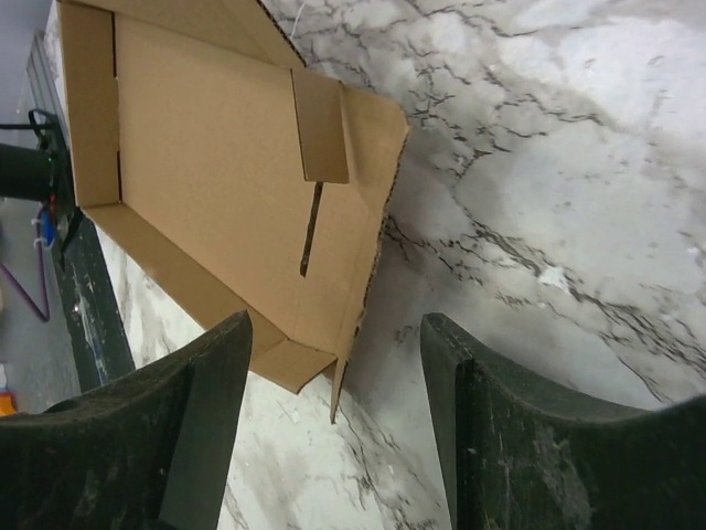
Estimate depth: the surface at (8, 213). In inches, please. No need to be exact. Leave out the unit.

30

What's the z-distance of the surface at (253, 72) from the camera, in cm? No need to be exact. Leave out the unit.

21

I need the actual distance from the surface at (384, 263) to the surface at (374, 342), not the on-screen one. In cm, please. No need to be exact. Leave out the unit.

4

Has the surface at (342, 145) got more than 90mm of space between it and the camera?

yes

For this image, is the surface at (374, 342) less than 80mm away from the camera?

no

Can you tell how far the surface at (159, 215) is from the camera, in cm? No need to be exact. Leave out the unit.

30

